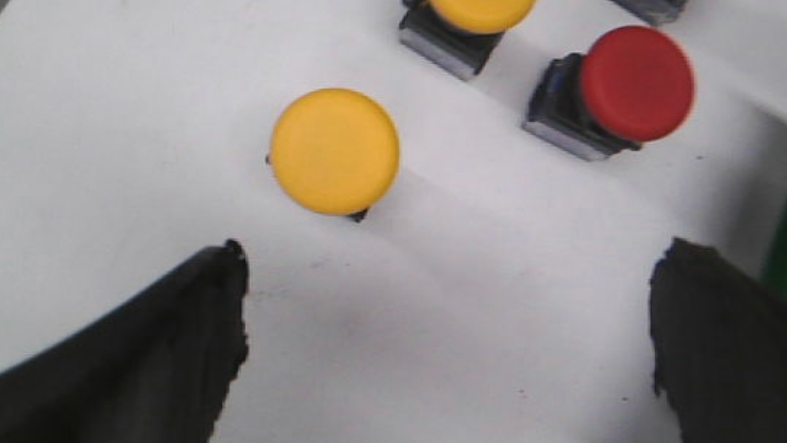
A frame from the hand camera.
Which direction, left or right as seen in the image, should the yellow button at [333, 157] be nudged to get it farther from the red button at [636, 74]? Left.
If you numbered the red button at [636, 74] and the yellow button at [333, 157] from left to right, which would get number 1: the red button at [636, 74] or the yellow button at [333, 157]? The yellow button.
